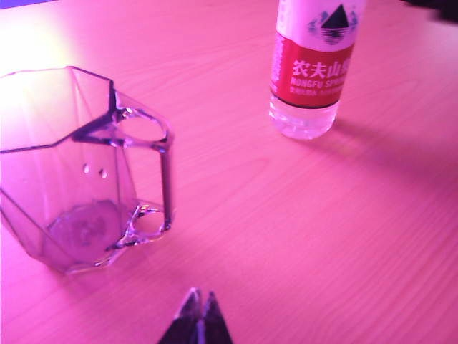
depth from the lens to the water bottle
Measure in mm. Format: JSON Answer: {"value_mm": 249}
